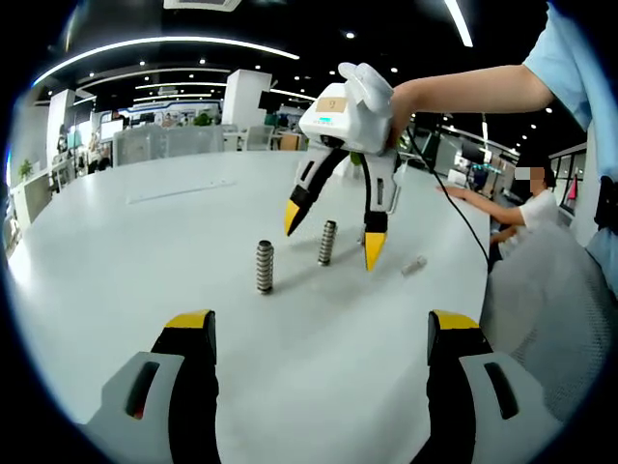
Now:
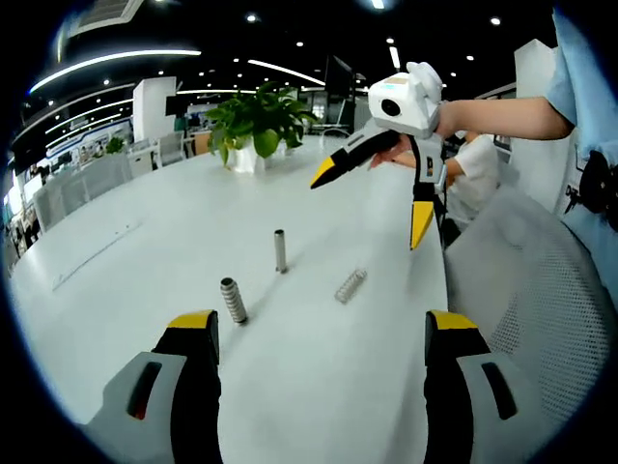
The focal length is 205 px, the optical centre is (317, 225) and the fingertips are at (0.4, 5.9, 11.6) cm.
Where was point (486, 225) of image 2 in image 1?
[522, 252]
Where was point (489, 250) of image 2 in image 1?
[522, 272]
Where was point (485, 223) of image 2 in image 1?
[522, 250]
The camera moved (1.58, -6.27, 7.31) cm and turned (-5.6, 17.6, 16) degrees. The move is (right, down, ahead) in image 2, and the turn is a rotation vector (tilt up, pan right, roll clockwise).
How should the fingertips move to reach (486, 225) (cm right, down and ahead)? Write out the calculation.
Match in image 1: (522, 252)
Lens distortion: too large to triangulate
Estimated depth ≈ 21.9 cm
Right of the camera ≈ 24.1 cm
Down from the camera ≈ 0.0 cm
From the fingertips = (right, down, depth) − fingertips = (24.1, 0.0, 21.9) − (0.4, 5.9, 11.6) = (23.7, -5.9, 10.3) cm
Between the fingers? no
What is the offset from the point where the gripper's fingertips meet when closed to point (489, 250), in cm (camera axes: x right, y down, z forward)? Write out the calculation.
Match in image 1: (522, 272)
Lens distortion: too large to triangulate
Estimated depth ≈ 19.6 cm
Right of the camera ≈ 22.4 cm
Down from the camera ≈ 3.3 cm
From the fingertips = (right, down, depth) − fingertips = (22.4, 3.3, 19.6) − (0.4, 5.9, 11.6) = (22.0, -2.6, 8.0) cm
Between the fingers? no
